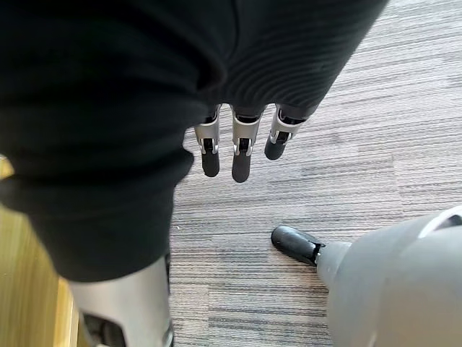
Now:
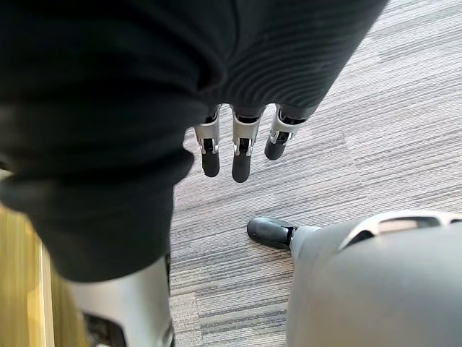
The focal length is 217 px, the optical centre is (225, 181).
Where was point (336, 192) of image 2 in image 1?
[372, 217]
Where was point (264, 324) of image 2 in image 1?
[271, 331]
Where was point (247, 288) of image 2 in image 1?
[260, 293]
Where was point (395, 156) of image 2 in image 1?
[445, 192]
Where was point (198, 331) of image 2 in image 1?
[206, 322]
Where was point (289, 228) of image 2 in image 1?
[317, 245]
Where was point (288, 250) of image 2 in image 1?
[311, 265]
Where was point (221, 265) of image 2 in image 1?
[239, 265]
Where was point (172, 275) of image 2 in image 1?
[189, 263]
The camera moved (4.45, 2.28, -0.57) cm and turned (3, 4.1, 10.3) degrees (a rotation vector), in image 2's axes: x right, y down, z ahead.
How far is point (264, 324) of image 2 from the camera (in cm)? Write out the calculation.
Match in image 1: (271, 331)
Lens distortion: small
Without the rotation = (271, 331) rotated by (-3, -4.1, -10.3) degrees = (284, 336)
Shift in x = 284 − 264 = 20 px
Pixels from centre = 284 − 225 = 59 px
Depth = (focal length × move right − pixels from centre × move ahead) ÷ shift = (217 × 4.45 − 59 × (-0.57)) ÷ 20 = (965.65 − (-33.63)) ÷ 20 = 999.28 ÷ 20 = 50.0 cm
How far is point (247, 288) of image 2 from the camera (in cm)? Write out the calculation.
Match in image 1: (260, 293)
Lens distortion: small
Without the rotation = (260, 293) rotated by (-3, -4.1, -10.3) degrees = (266, 299)
Shift in x = 266 − 247 = 19 px
Pixels from centre = 266 − 225 = 41 px
Depth = (focal length × move right − pixels from centre × move ahead) ÷ shift = (217 × 4.45 − 41 × (-0.57)) ÷ 19 = (965.65 − (-23.37)) ÷ 19 = 989.02 ÷ 19 = 52.1 cm
